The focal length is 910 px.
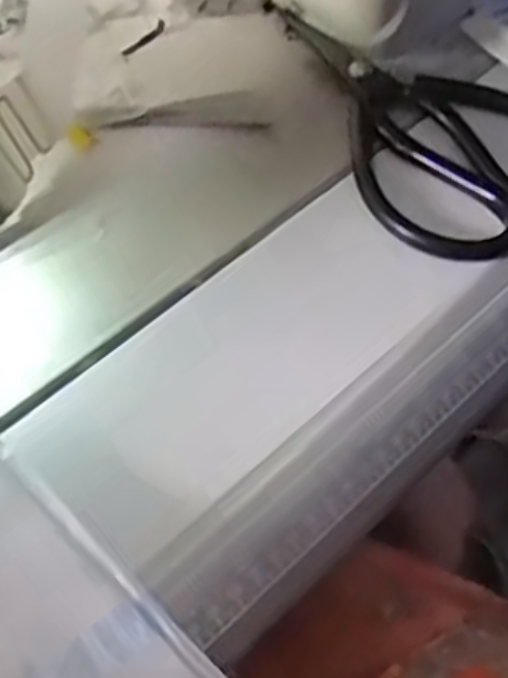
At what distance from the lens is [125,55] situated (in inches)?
18.32

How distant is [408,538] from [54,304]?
0.884ft

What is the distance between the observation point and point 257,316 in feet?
1.259

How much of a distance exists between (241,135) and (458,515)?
28.3cm

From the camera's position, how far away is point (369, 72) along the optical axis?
45.1 cm

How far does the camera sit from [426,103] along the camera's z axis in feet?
1.446

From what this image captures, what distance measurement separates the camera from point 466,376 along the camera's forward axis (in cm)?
38.0

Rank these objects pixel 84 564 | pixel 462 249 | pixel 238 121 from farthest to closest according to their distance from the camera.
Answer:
pixel 238 121, pixel 462 249, pixel 84 564

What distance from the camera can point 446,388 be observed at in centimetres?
37.5

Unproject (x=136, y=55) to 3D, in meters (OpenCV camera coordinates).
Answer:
(-0.057, -0.139, 0.467)

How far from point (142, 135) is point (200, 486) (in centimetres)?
18.1

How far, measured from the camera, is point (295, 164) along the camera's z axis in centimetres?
43.0

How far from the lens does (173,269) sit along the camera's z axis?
1.303ft

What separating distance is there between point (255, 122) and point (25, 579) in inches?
9.61

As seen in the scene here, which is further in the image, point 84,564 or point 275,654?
point 275,654

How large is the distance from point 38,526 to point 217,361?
0.099 m

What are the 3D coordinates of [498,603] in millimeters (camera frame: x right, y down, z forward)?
(136, 148, 491)

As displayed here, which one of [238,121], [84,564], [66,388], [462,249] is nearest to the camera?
[84,564]

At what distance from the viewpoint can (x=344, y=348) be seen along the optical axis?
0.372 metres

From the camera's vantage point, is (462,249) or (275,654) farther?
(275,654)

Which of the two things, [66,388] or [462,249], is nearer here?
[66,388]

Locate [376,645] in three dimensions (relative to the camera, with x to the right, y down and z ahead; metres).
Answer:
(0.063, 0.158, 0.456)

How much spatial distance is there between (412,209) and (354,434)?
114 mm
